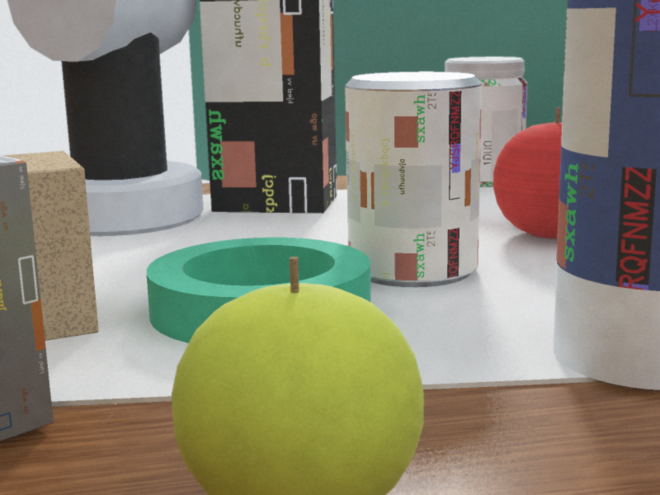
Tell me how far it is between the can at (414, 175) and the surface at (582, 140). Roughly 13.2 cm
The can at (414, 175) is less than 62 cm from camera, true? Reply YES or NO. YES
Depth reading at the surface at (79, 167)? Roughly 41.2 cm
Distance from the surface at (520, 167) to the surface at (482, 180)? Roughly 19.8 cm
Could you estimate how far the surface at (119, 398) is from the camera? Roughly 35.7 cm
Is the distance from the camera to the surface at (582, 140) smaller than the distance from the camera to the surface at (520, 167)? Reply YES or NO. YES
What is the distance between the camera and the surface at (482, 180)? Roughly 75.8 cm
